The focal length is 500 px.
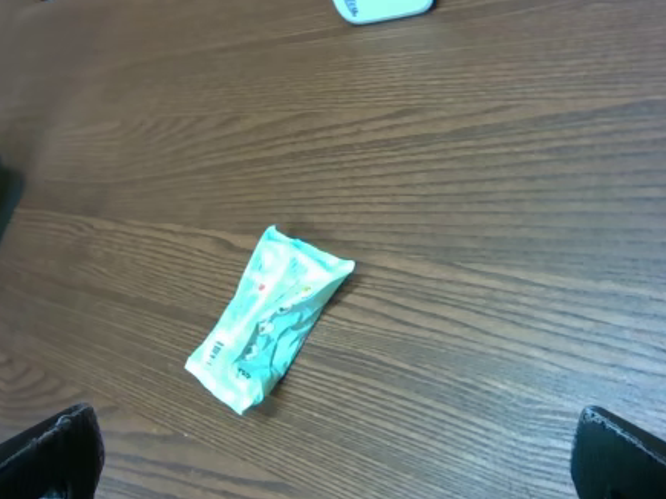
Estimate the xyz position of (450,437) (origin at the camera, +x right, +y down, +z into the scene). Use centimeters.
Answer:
(6.7, 10.7, 28.2)

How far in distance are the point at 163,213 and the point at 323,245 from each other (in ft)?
0.627

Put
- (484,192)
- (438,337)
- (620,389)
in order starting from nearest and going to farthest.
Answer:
(620,389)
(438,337)
(484,192)

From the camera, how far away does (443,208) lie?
1.111 feet

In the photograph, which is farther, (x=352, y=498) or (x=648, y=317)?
(x=352, y=498)

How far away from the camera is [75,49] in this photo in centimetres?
71.5

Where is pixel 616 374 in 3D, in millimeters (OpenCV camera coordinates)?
(147, 65, 255)

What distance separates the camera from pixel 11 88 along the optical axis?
0.777 metres

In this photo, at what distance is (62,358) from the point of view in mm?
468

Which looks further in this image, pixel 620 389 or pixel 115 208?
pixel 115 208

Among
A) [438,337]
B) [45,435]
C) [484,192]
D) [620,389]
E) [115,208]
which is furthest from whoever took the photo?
[115,208]

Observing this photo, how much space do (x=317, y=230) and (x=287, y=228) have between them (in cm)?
2.9

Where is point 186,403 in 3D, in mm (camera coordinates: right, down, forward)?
(-113, 118, 380)

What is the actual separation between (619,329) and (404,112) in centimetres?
21.6

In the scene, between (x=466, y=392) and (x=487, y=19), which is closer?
(x=466, y=392)

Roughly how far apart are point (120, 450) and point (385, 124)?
1.093ft

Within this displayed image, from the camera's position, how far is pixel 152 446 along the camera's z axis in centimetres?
37.9

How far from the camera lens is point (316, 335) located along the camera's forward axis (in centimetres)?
34.7

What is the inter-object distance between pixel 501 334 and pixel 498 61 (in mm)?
202

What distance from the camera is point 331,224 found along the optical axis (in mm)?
378

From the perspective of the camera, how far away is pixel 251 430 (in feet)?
1.128

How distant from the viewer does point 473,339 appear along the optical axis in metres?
0.296

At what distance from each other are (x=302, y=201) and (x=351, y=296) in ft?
0.317
